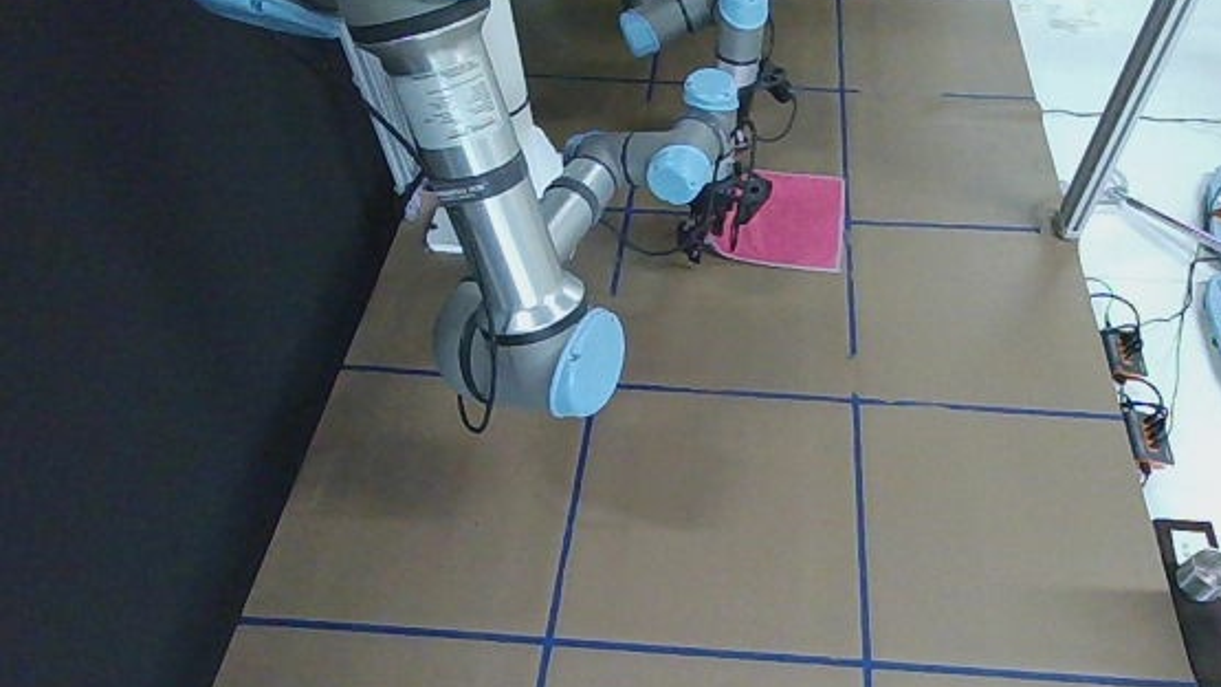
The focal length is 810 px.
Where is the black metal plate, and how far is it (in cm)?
(1215, 635), 106.3 cm
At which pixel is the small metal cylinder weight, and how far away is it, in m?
(1211, 573), 1.087 m
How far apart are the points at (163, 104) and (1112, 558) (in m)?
1.297
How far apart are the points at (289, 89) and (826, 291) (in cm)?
88.3
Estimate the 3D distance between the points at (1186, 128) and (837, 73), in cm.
79.3
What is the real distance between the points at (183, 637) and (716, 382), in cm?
81.7
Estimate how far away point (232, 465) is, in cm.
116.1
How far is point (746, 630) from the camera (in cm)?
102.9
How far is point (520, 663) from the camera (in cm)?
100.6
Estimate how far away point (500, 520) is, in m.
1.118
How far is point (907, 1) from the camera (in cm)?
189.6
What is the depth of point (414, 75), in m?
0.661
